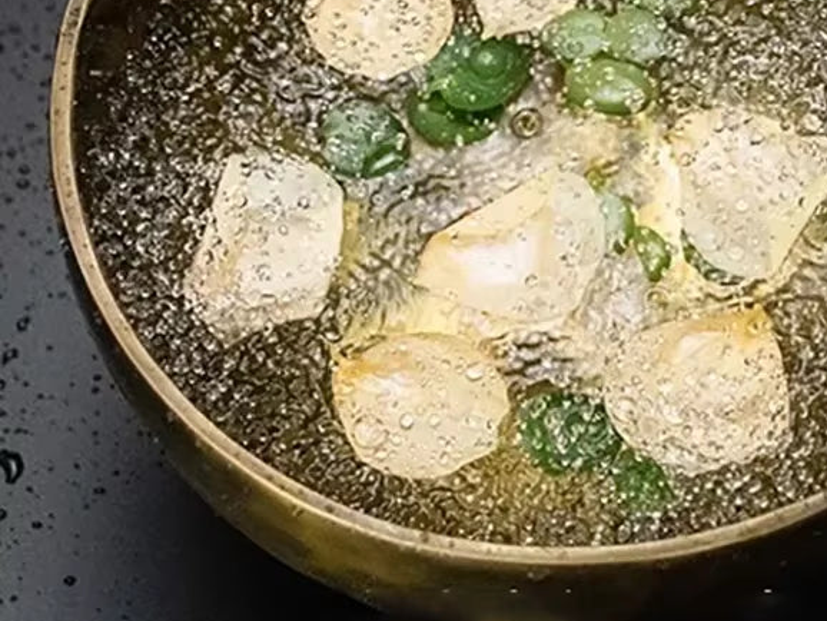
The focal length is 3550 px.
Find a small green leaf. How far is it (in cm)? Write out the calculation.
Pixel: (480, 72)
Edges: (427, 77), (531, 66)
Size in the image = sqrt((531 - 427)**2 + (77 - 66)**2) = 105 px
Real size ~ 2.2 cm
Depth = focal length * real size / size in the image = 3550 * 2.2 / 105 = 74.4 cm
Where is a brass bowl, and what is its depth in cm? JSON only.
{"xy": [502, 570], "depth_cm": 61.9}
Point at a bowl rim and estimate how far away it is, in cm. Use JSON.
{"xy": [472, 545], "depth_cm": 61.8}
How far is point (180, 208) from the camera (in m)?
0.711
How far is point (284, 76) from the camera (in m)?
0.739
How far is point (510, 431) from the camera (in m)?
0.696
